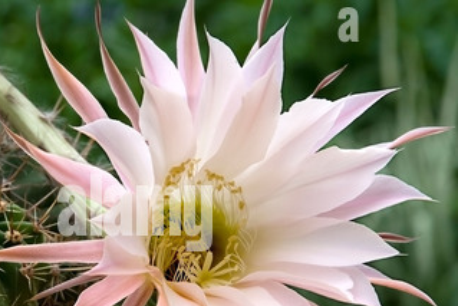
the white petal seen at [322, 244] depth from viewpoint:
41.6 cm.
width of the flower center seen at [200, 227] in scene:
2.7 cm.
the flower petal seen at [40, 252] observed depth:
39.5 cm.
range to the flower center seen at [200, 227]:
43.9 cm.
